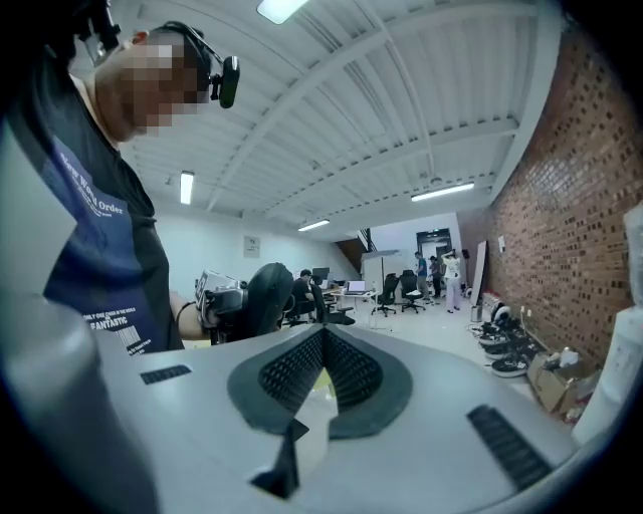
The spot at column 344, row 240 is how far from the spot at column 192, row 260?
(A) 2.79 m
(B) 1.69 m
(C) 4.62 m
C
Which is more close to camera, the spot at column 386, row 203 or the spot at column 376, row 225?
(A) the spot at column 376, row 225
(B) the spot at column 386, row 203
B
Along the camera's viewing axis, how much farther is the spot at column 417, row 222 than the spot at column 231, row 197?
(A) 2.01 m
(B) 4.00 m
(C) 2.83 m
A
